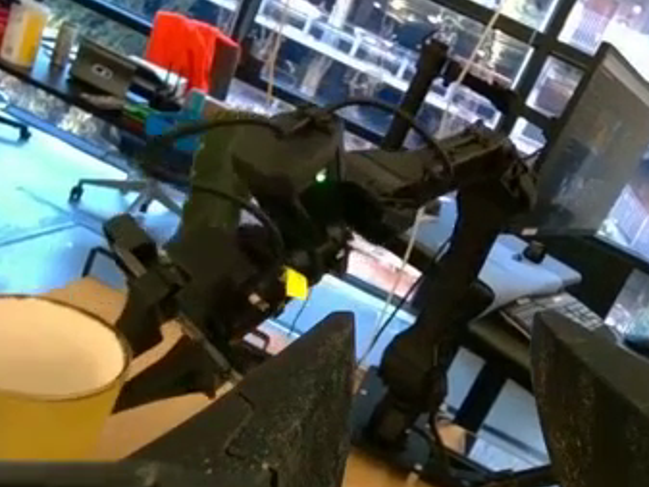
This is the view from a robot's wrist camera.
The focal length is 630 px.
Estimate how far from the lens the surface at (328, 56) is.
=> 3.52 metres
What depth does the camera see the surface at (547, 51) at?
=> 3.28 metres
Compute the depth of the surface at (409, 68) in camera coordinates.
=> 3.44 metres
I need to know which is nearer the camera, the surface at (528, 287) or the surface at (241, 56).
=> the surface at (528, 287)
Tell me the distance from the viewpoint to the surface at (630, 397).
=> 0.07 metres
